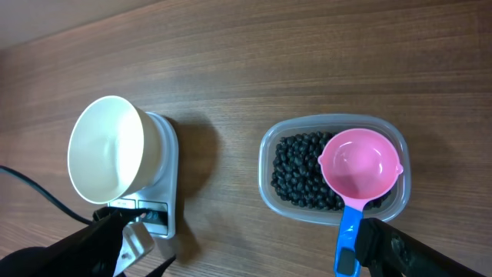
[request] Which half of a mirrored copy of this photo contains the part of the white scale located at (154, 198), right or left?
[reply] right
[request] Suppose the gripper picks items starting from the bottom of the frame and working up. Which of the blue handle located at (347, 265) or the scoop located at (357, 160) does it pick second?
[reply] the scoop
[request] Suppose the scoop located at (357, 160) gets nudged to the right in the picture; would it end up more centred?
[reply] no
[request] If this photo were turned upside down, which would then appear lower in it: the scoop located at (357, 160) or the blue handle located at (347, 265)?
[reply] the scoop
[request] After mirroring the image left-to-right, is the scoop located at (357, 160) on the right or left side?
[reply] left
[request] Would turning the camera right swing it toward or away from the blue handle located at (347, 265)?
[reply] toward
